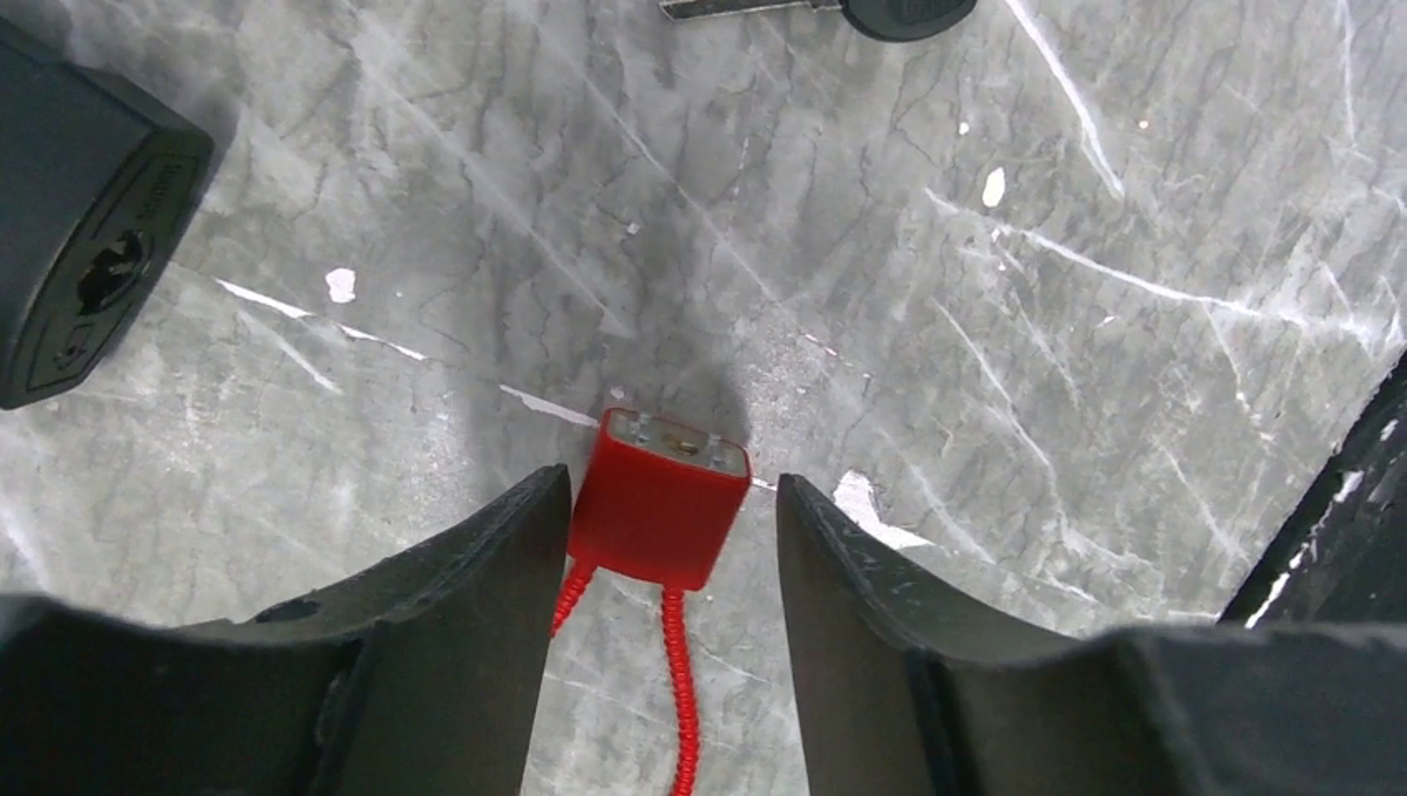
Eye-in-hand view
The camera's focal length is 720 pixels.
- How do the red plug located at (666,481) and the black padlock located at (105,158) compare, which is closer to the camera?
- the black padlock
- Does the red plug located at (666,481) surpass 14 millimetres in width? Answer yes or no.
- yes
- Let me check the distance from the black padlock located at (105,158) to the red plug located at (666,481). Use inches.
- 4.3 inches
